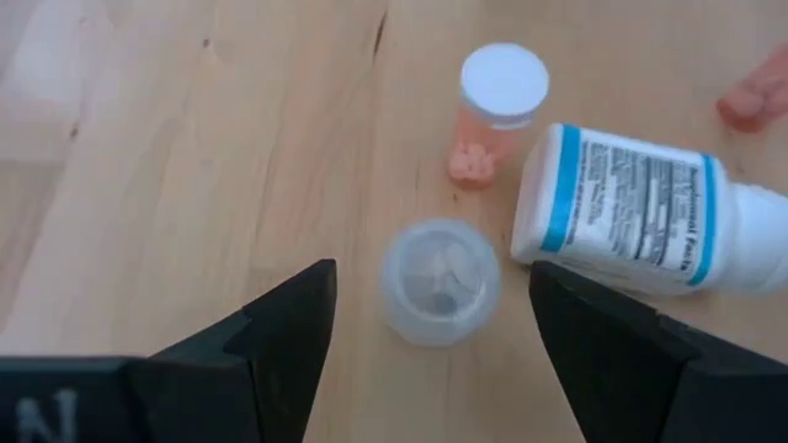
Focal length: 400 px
| lateral move to align with the blue label @ (653, 214) (centimetres; positive means right) | +7.4 |
| Hand cam up/down from the tool axis for the blue label @ (653, 214) | up |
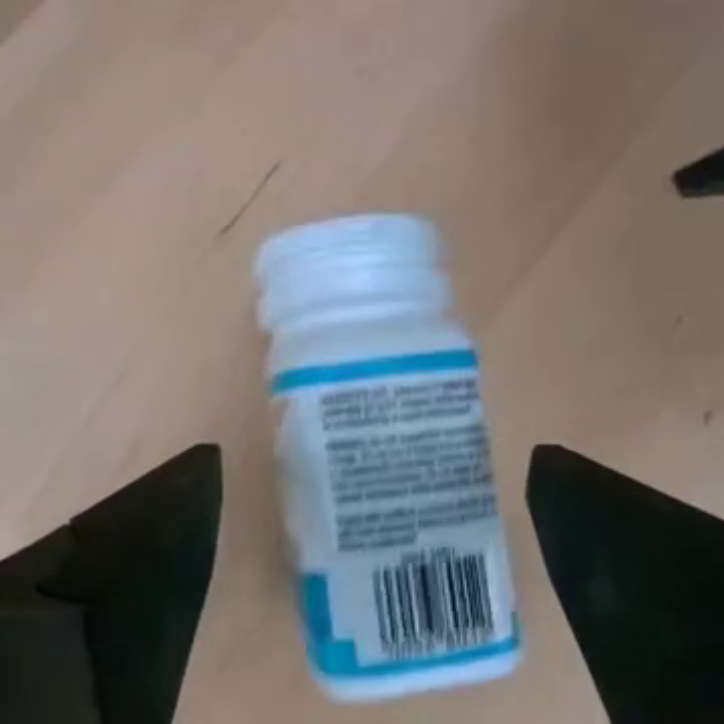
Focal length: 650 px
| lateral move to align with the white medicine bottle @ (387, 483) (centimetres; count right as positive) | +0.3 |
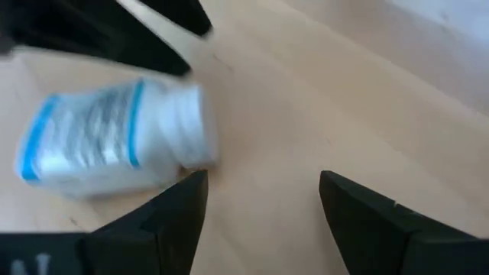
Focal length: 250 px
| lateral move to align with the bottle @ (114, 145) (centimetres; positive means right) | -6.4 |
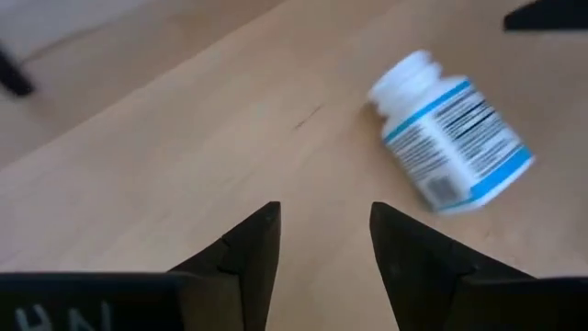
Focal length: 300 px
| lateral move to align with the white bottle @ (449, 144) (centimetres; positive means right) | +6.4 |
